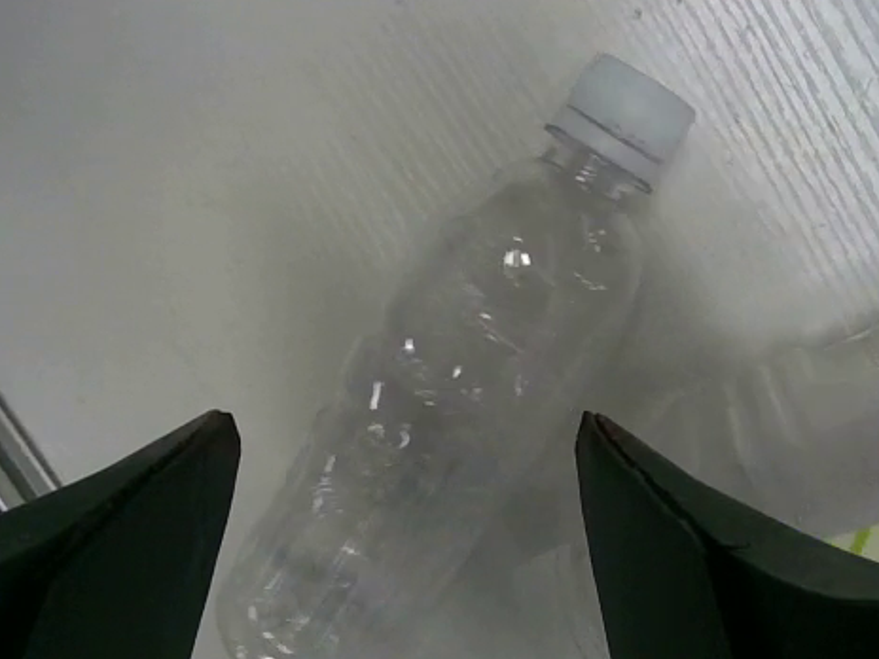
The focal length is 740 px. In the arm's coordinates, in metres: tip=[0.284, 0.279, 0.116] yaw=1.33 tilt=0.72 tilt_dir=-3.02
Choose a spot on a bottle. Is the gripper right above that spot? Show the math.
Bottle: pixel (506, 317)
Spot straight below the gripper: (510, 332)
Offset right in the picture ≈ -0.002 m
Offset up in the picture ≈ 0.005 m
Picture right, in the arm's axes = (cos(yaw), sin(yaw)) = (cos(1.33), sin(1.33)) = (0.238, 0.971)
Picture up, in the arm's axes = (-sin(yaw), cos(yaw)) = (-0.971, 0.238)
Move = offset right · picture right + offset up · picture up = -0.002 · (0.238, 0.971) + 0.005 · (-0.971, 0.238) = (-0.005, -0.001) m
Target = tip + move = (0.284, 0.279) + (-0.005, -0.001) = (0.279, 0.278) m
Length of the move = √((-0.005)² + (-0.001)²) = 0.005 m
Lined up (within 0.02 m)? 0.005 < 0.02, so yes
